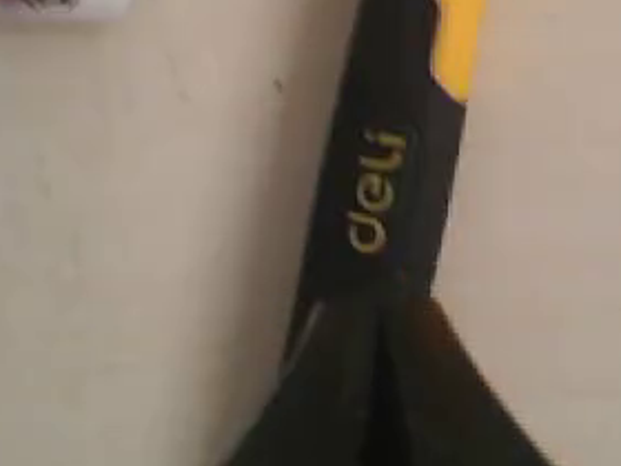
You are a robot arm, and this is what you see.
**How far apart are point (x=415, y=140) and point (x=378, y=416) in real space, point to point?
A) 7 cm B) 29 cm C) 15 cm D) 58 cm**
C) 15 cm

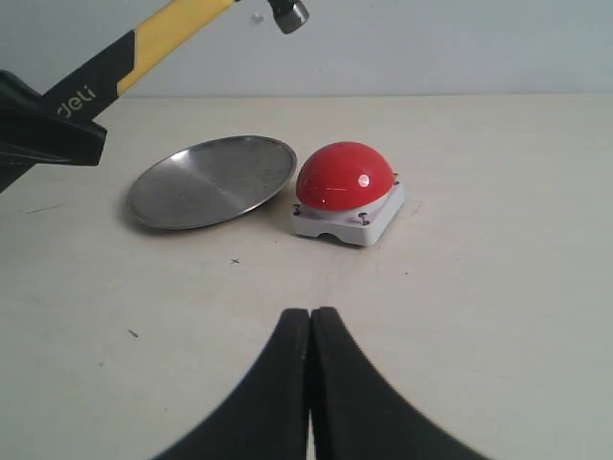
**How far apart are point (x=605, y=184) and the button at (x=344, y=177) in real space, point to point?
A) 25 cm B) 36 cm**
A) 25 cm

